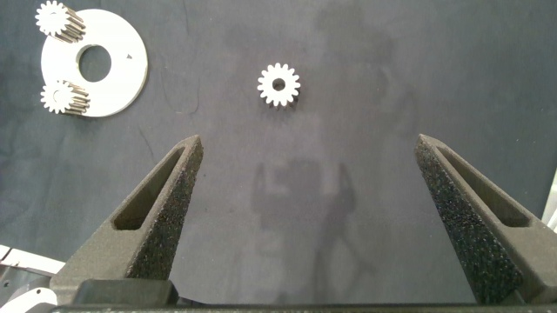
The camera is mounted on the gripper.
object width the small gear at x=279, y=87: 4.5 cm.
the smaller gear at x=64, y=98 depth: 33.8 cm.
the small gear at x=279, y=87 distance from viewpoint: 35.1 cm.
